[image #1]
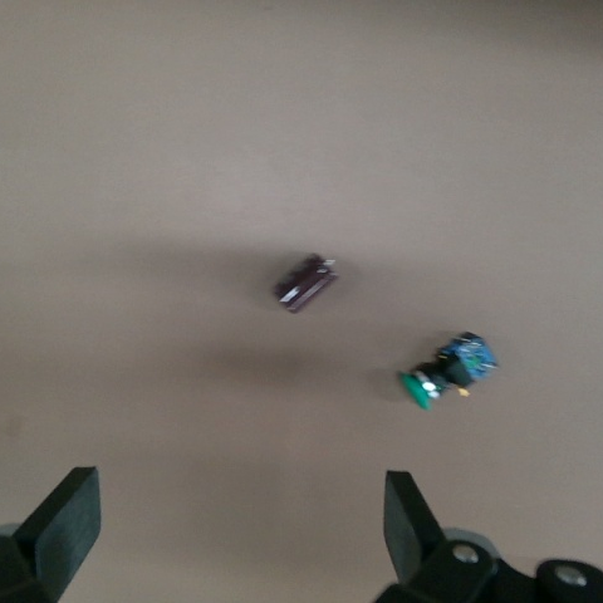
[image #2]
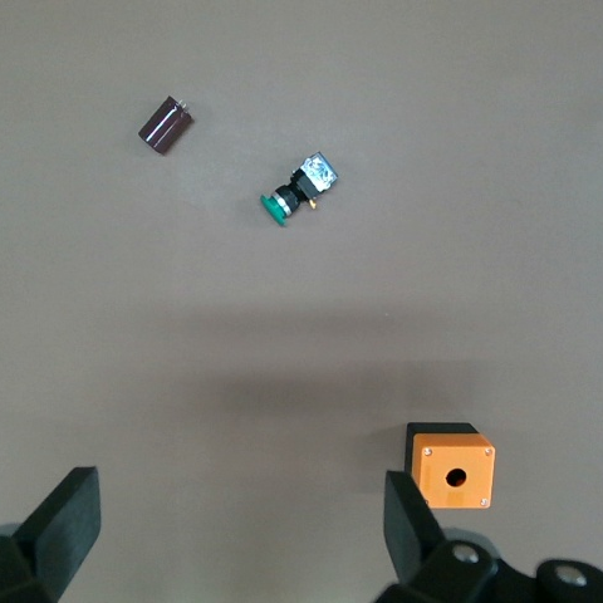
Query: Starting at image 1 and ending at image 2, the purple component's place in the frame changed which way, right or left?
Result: Left.
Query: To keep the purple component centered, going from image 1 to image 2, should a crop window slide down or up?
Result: Up.
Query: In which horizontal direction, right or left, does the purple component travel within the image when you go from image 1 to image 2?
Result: Left.
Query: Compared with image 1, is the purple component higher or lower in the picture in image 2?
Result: Higher.
